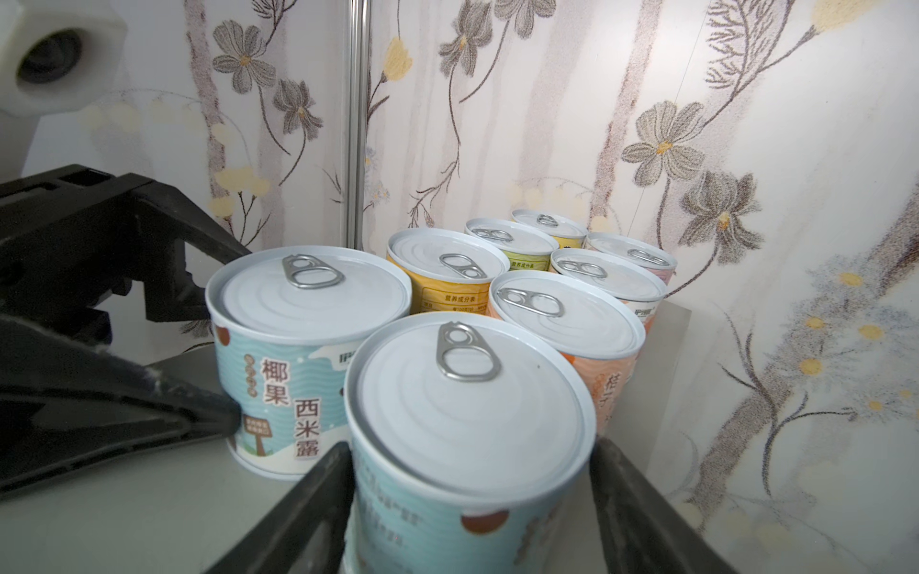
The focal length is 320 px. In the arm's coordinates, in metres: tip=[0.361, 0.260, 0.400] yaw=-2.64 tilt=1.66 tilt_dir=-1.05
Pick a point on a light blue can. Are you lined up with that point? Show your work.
Light blue can: at (470, 405)
Where the gripper would land if lowered vertically: (468, 460)
Offset right in the picture ≈ -0.002 m
Offset up in the picture ≈ 0.003 m
Picture right, in the arm's axes = (cos(yaw), sin(yaw)) = (cos(-2.64), sin(-2.64)) = (-0.877, -0.481)
Picture up, in the arm's axes = (-sin(yaw), cos(yaw)) = (0.481, -0.877)
Move = offset right * picture right + offset up * picture up = -0.002 * (-0.877, -0.481) + 0.003 * (0.481, -0.877) = (0.003, -0.002) m
Goal = tip + move = (0.361, 0.260) + (0.003, -0.002) = (0.364, 0.258) m
Distance to move = sqrt(0.003^2 + (-0.002)^2) = 0.004 m
Lined up (within 0.02 m)? 0.004 < 0.02, so yes
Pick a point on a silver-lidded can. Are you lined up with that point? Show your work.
Silver-lidded can: at (524, 244)
Where the gripper would land if lowered vertically: (468, 460)
Offset right in the picture ≈ 0.041 m
Offset up in the picture ≈ 0.168 m
Picture right, in the arm's axes = (cos(yaw), sin(yaw)) = (cos(-2.64), sin(-2.64)) = (-0.877, -0.481)
Picture up, in the arm's axes = (-sin(yaw), cos(yaw)) = (0.481, -0.877)
Move = offset right * picture right + offset up * picture up = 0.041 * (-0.877, -0.481) + 0.168 * (0.481, -0.877) = (0.045, -0.167) m
Goal = tip + move = (0.361, 0.260) + (0.045, -0.167) = (0.406, 0.093) m
Distance to move = sqrt(0.045^2 + (-0.167)^2) = 0.173 m
Lined up (within 0.02 m)? 0.173 >= 0.02, so no
